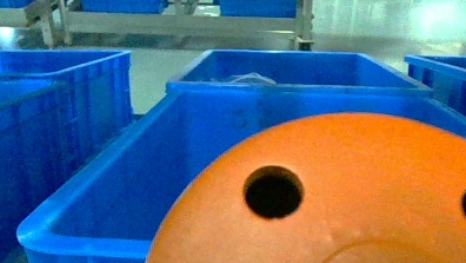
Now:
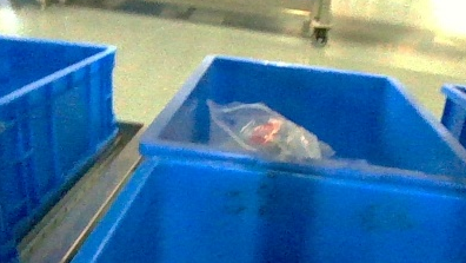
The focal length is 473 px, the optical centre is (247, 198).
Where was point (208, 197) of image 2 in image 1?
[220, 116]
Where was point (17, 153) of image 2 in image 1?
[68, 117]
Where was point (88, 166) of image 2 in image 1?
hidden
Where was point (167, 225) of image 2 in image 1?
[191, 142]
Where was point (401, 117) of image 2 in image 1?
[371, 78]
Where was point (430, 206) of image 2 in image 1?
[384, 106]
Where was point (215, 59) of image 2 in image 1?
[214, 51]
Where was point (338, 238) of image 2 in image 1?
hidden
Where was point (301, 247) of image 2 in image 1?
hidden
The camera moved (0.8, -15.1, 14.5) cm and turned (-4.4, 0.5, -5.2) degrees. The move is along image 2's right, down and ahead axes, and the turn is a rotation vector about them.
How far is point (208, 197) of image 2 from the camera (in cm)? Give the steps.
Same point in image 1: (220, 116)
Lens distortion: small
With the camera's turn undone = (220, 116) rotated by (4.4, -0.5, 5.2) degrees = (225, 76)
Parallax in y = 76 - 197 = -121 px
Pixels from centre = 76 - 198 = -122 px
Depth = (focal length * move down - pixels from centre * move ahead) / parallax = (473 * (-15.1) - (-122) * 14.5) / (-121) = (-7142.3 - (-1769)) / (-121) = -5373.3 / (-121) = 44.4 cm
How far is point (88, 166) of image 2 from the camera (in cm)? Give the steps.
Same point in image 1: hidden, so can't triangulate
Depth ≈ 77.6 cm
